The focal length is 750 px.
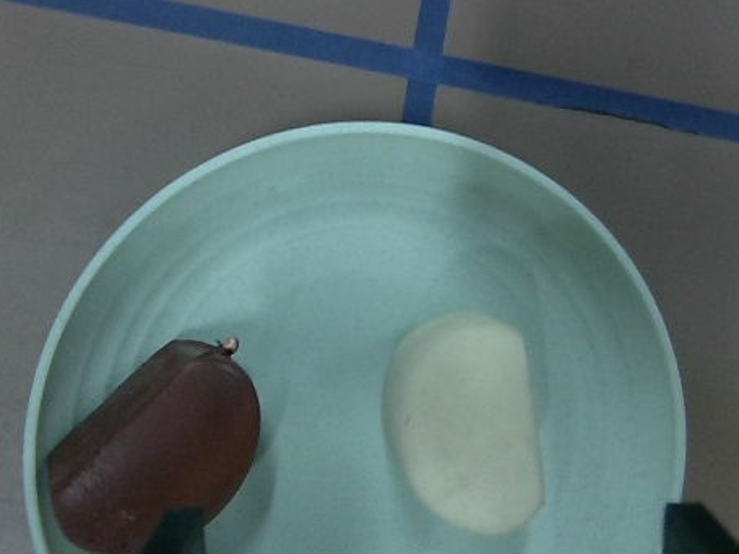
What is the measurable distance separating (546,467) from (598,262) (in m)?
0.07

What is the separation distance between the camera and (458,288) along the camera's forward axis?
24.9 centimetres

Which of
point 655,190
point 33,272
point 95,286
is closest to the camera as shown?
point 95,286

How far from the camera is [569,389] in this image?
253 millimetres

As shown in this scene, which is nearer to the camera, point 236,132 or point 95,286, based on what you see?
point 95,286

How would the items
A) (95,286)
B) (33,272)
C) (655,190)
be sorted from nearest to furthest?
1. (95,286)
2. (33,272)
3. (655,190)

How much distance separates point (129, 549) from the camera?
0.676ft

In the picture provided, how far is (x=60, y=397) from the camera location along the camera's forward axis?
22.2cm

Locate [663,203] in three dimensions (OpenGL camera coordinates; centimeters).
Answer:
(10.2, 2.5, -25.8)

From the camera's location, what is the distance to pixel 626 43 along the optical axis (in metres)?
0.25

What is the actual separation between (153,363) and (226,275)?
0.04 m

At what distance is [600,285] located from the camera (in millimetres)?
239

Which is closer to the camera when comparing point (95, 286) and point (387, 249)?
point (95, 286)

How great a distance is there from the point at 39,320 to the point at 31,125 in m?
0.06

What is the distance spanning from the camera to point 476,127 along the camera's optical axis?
249 millimetres

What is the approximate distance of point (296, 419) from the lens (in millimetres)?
246

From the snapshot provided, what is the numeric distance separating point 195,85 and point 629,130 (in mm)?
146

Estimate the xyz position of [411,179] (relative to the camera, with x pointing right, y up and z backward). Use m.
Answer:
(0.013, 0.031, -0.236)

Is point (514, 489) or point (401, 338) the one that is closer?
point (514, 489)

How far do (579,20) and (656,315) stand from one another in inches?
4.01

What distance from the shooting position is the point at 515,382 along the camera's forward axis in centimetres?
22.1

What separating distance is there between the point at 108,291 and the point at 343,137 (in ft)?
0.27

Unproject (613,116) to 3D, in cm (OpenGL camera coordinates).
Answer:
(8.3, 5.5, -25.5)
